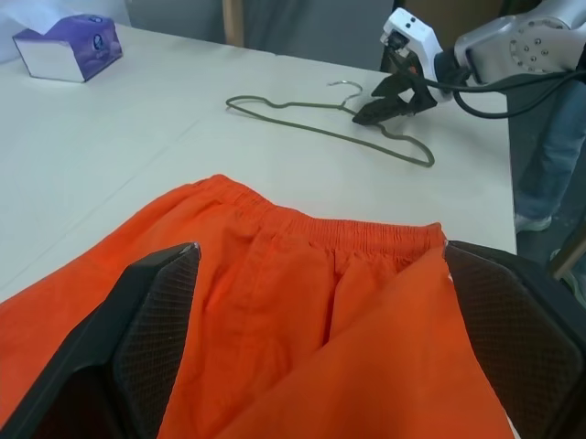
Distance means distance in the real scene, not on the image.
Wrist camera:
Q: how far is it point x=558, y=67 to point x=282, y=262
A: 31.5 centimeters
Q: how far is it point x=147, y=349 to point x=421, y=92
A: 41.9 centimeters
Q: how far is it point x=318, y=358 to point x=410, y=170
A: 26.8 centimeters
